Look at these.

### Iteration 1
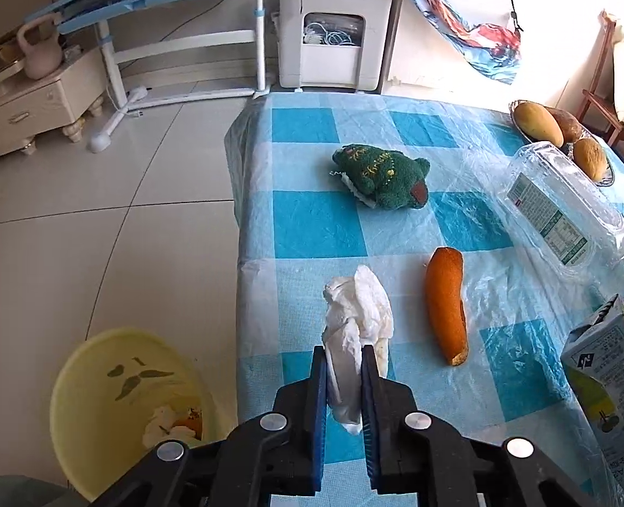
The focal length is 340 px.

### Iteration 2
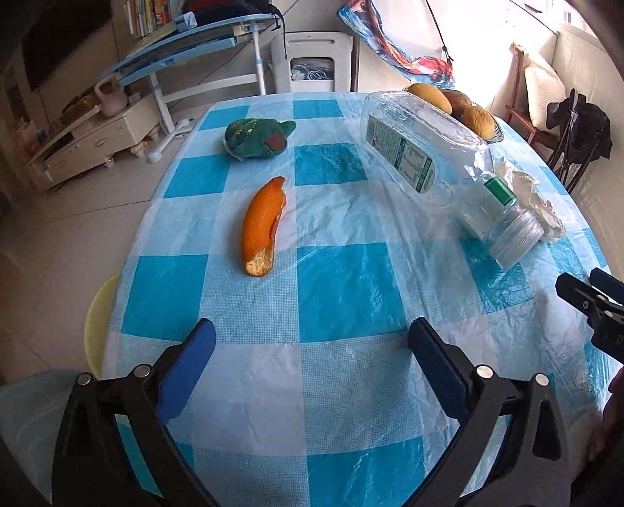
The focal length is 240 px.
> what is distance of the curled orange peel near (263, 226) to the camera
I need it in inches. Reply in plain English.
The z-distance from the camera to the curled orange peel near (263, 226) is 5.2 inches.
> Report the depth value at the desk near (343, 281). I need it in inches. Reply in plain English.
The depth of the desk near (343, 281) is 5.1 inches.
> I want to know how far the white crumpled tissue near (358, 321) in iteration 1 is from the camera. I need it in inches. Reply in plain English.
In camera coordinates, the white crumpled tissue near (358, 321) in iteration 1 has a depth of 4.8 inches.

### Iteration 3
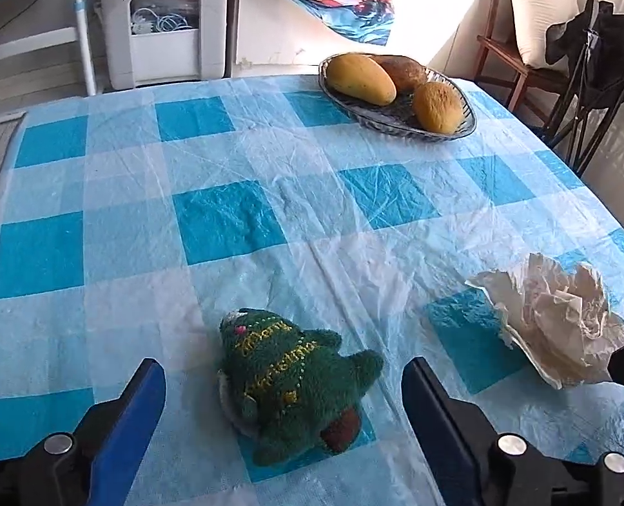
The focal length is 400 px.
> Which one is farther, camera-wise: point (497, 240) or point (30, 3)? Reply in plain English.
Between point (30, 3) and point (497, 240), the one that lies farther from the camera is point (30, 3).
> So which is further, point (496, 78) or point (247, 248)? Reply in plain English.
As for point (496, 78) and point (247, 248), the farther away is point (496, 78).
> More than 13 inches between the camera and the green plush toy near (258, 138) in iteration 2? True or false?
false
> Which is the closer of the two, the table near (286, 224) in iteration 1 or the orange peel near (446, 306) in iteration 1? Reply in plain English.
The table near (286, 224) in iteration 1 and the orange peel near (446, 306) in iteration 1 differ in depth, and the closer of them is the orange peel.
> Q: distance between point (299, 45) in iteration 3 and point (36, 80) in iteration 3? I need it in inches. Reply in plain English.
The estimated distance from point (36, 80) in iteration 3 to point (299, 45) in iteration 3 is 36.4 inches.
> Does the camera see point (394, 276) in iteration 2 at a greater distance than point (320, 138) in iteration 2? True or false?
false
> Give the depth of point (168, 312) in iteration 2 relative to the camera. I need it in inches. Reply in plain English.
Point (168, 312) in iteration 2 is at a depth of 4.6 inches.
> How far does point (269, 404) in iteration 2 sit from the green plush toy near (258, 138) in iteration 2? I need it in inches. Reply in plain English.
The Euclidean distance from the green plush toy near (258, 138) in iteration 2 to point (269, 404) in iteration 2 measures 7.1 inches.
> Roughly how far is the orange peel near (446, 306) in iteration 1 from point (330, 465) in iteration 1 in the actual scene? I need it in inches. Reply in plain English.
The Euclidean distance from the orange peel near (446, 306) in iteration 1 to point (330, 465) in iteration 1 measures 3.8 inches.
